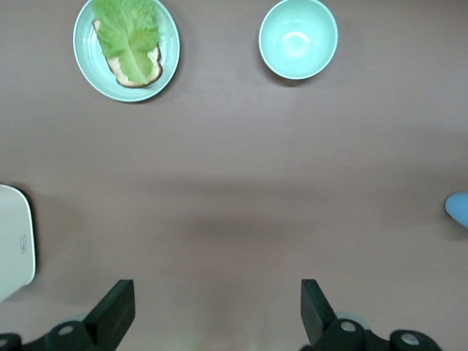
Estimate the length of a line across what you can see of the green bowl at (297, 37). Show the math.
Real span ≈ 13.8 cm
Opposite edges: (258, 40), (338, 40)
Apparent span = 338 - 258 = 80 px
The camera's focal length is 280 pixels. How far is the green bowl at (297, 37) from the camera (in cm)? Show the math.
Depth = focal length * real span / apparent span = 280 * 13.8 / 80 = 48.3 cm
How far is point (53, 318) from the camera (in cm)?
66.8
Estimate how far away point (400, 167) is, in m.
0.576
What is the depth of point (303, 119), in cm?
56.3
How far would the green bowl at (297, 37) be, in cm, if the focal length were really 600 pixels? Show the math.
Depth = focal length * real span / apparent span = 600 * 13.8 / 80 = 103.5 cm
